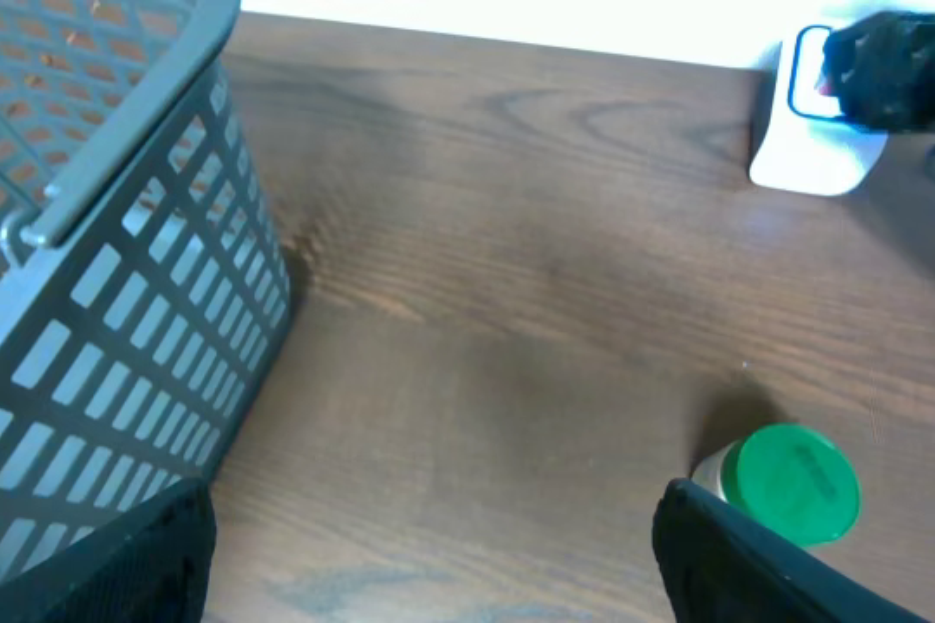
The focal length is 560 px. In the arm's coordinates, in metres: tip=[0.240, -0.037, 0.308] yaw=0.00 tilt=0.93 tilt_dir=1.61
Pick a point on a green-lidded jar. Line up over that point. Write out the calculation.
Green-lidded jar: pixel (781, 475)
Going straight down, the gripper lands at: (446, 579)
Error right in the picture ≈ 0.192 m
Error up in the picture ≈ 0.052 m
Picture right, in the arm's axes = (cos(yaw), sin(yaw)) = (cos(0.00), sin(0.00)) = (1.000, 0.000)
Picture up, in the arm's axes = (-sin(yaw), cos(yaw)) = (0.000, 1.000)
Move = error right · picture right + error up · picture up = 0.192 · (1.000, 0.000) + 0.052 · (0.000, 1.000) = (0.192, 0.052) m
Goal = tip + move = (0.240, -0.037) + (0.192, 0.052) = (0.432, 0.015) m
Distance to move = √(0.192² + 0.052²) = 0.199 m
Lined up before the move (within 0.02 m)? 0.199 ≥ 0.02, so no
